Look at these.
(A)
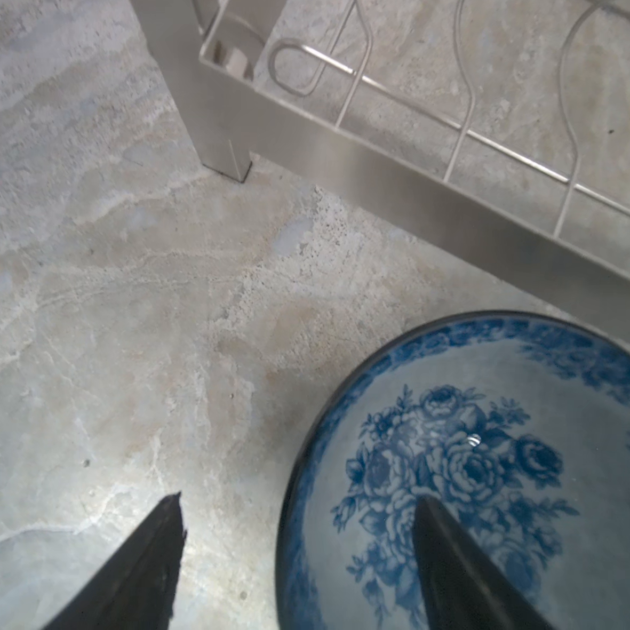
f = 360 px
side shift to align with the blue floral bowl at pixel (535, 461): 9 cm to the right
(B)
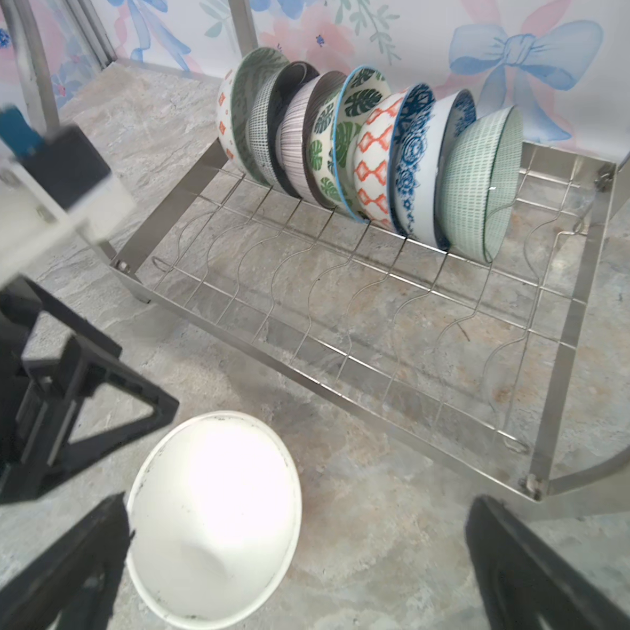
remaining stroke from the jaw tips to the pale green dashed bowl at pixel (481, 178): 20 cm
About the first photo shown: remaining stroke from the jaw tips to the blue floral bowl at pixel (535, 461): 3 cm
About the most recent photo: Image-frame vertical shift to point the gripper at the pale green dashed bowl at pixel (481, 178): up
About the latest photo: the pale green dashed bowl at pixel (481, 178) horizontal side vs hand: right
